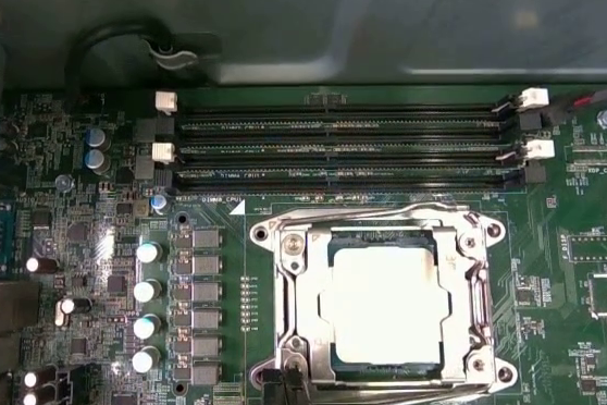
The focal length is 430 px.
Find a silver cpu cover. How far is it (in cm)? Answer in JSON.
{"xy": [381, 289], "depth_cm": 16.2}
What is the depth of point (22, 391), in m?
0.17
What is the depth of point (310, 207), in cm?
17.5
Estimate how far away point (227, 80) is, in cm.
18.3
